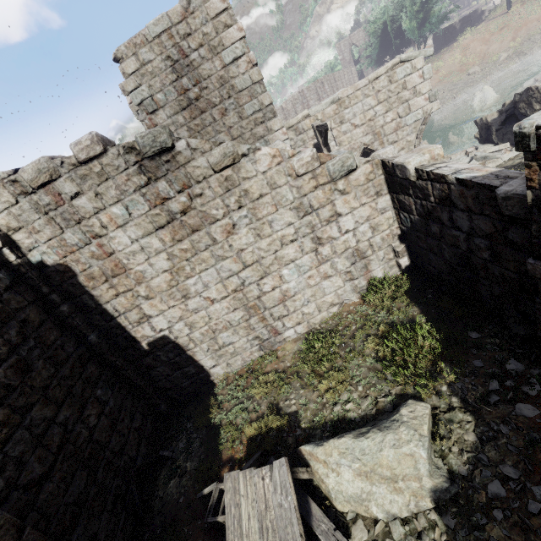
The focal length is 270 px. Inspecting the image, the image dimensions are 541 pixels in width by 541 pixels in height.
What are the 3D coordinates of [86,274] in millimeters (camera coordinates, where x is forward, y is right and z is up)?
(6617, -4498, -93)

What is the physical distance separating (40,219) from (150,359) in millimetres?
4436

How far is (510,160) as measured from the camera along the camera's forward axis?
10164mm

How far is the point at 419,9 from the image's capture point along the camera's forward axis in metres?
35.5

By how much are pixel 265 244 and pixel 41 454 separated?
6.04 m

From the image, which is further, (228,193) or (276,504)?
(228,193)

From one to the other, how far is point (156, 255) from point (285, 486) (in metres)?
5.39

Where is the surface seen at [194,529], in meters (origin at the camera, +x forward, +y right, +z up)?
(5.27, -1.47, -5.05)

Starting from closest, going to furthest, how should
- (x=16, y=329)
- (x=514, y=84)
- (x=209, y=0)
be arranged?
(x=16, y=329) < (x=209, y=0) < (x=514, y=84)

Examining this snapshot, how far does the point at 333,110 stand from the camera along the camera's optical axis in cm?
1087

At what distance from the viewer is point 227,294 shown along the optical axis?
7336 mm

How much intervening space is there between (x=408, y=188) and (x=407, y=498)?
5698mm

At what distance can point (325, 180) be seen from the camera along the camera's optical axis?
262 inches

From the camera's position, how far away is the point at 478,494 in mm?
3631

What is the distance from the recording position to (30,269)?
621 cm

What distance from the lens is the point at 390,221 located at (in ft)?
24.1

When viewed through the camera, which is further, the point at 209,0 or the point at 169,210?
the point at 209,0

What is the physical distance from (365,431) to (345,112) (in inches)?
439

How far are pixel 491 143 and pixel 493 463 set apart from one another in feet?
44.1

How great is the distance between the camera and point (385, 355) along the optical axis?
6.04m

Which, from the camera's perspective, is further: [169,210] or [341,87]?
[341,87]

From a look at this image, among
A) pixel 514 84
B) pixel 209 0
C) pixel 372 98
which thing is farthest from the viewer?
pixel 514 84

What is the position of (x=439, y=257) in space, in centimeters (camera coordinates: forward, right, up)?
(631, 393, 31)
